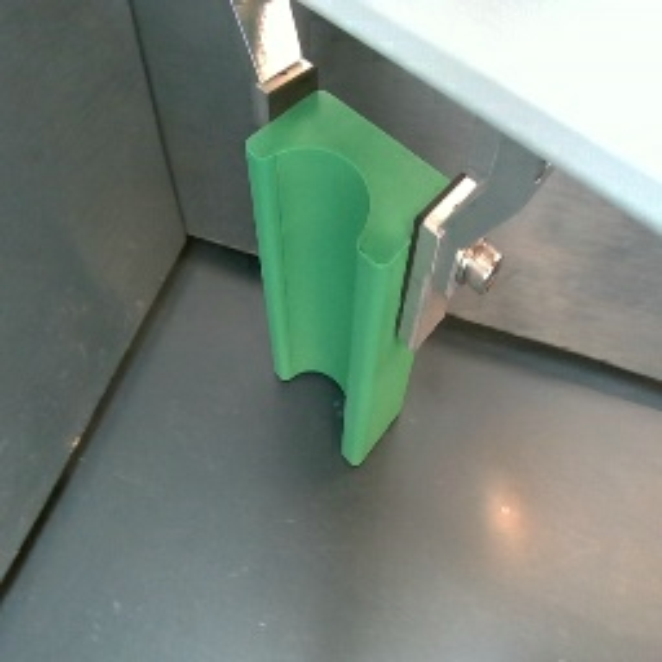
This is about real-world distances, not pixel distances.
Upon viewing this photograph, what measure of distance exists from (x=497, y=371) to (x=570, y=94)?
0.551ft

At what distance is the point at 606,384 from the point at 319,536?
16.1 cm

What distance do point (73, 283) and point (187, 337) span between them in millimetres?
57

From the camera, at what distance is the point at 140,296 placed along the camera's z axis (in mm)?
216

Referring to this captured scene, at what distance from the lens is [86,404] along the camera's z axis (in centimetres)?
18.9

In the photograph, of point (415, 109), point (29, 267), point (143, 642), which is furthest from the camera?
point (415, 109)

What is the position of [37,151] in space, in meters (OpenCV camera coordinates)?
(-0.135, -0.065, 0.189)

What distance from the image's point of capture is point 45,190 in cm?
18.9

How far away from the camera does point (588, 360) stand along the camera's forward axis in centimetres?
21.6

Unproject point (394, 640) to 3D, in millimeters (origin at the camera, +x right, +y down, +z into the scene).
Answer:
(28, 90, 158)

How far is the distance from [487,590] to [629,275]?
134mm

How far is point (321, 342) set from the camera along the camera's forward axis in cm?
19.9

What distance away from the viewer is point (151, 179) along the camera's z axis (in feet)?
0.754

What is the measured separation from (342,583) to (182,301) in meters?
0.143

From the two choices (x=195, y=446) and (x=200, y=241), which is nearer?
(x=195, y=446)

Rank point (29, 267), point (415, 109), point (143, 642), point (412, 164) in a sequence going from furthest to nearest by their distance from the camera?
point (415, 109) → point (29, 267) → point (143, 642) → point (412, 164)

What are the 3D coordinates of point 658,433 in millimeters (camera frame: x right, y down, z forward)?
(166, 37, 198)

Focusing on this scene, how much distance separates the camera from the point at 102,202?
0.208 m

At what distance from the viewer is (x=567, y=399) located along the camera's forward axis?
20.6cm

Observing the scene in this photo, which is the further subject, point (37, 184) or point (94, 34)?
point (94, 34)

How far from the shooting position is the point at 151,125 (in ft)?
0.770

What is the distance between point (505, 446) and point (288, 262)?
0.123 meters

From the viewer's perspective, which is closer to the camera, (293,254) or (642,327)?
(293,254)
